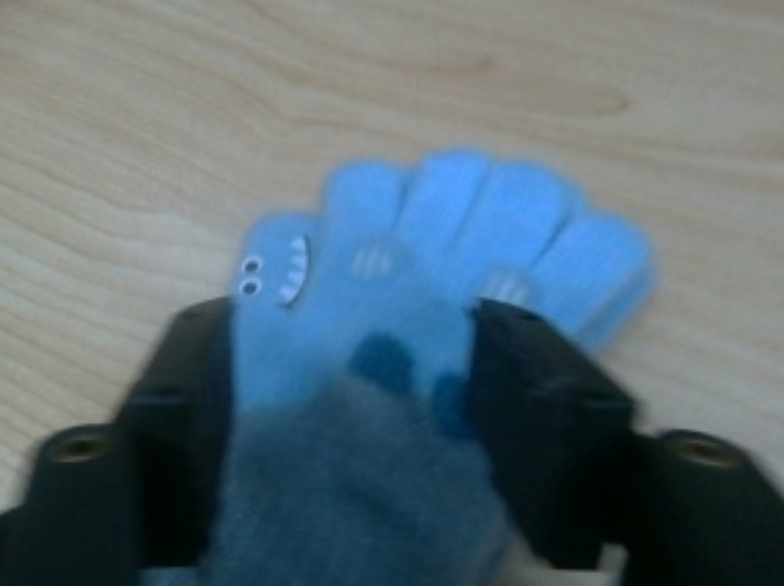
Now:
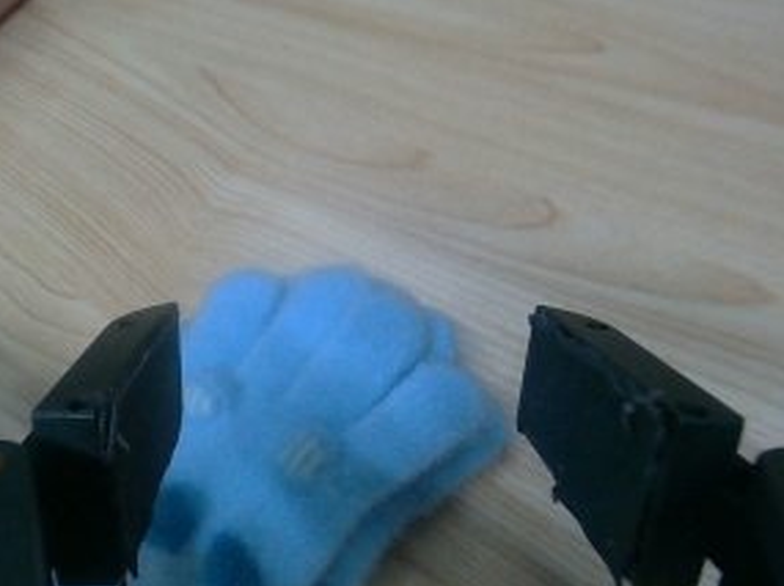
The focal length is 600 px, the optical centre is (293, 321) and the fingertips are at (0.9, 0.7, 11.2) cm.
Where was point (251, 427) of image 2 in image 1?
[435, 280]
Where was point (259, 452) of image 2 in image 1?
[453, 300]
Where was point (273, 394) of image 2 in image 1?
[445, 250]
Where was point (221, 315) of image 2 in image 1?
[354, 195]
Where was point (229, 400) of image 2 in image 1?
[405, 259]
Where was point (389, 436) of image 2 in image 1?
[574, 270]
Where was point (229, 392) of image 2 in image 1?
[401, 252]
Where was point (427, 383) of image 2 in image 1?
[590, 229]
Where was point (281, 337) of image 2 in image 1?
[429, 205]
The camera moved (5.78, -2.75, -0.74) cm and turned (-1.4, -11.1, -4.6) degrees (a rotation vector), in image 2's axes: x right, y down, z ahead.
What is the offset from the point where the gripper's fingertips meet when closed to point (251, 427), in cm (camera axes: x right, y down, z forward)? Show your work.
In image 1: (435, 280)
Lens distortion: small
Corrected for the turn = (435, 280) rotated by (1.4, 11.1, 4.6) degrees = (569, 279)
Shift in x = 569 - 251 = 318 px
Pixels from centre = 569 - 293 = 276 px
Depth = (focal length * move right - pixels from centre * move ahead) / shift = (600 * 5.78 - 276 * (-0.74)) / 318 = (3468 - (-204.24)) / 318 = 3672.24 / 318 = 11.5 cm
Right of the camera = (x - centre x) * depth / focal length = (251 - 293) * 11.5 / 600 = -0.8 cm
Down from the camera = (y - centre y) * depth / focal length = (427 - 321) * 11.5 / 600 = 2.0 cm
From the fingertips = (right, down, depth) - fingertips = (-0.8, 2.0, 11.5) - (0.9, 0.7, 11.2) = (-1.7, 1.3, 0.3) cm
Between the fingers? maybe
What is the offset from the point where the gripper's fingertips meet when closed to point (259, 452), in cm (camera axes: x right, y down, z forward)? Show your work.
In image 1: (453, 300)
Lens distortion: small
Corrected for the turn = (453, 300) rotated by (1.4, 11.1, 4.6) degrees = (588, 302)
Shift in x = 588 - 259 = 329 px
Pixels from centre = 588 - 293 = 295 px
Depth = (focal length * move right - pixels from centre * move ahead) / shift = (600 * 5.78 - 295 * (-0.74)) / 329 = (3468 - (-218.3)) / 329 = 3686.3 / 329 = 11.2 cm
Right of the camera = (x - centre x) * depth / focal length = (259 - 293) * 11.2 / 600 = -0.6 cm
Down from the camera = (y - centre y) * depth / focal length = (452 - 321) * 11.2 / 600 = 2.4 cm
From the fingertips = (right, down, depth) - fingertips = (-0.6, 2.4, 11.2) - (0.9, 0.7, 11.2) = (-1.5, 1.7, 0.0) cm
Between the fingers? maybe
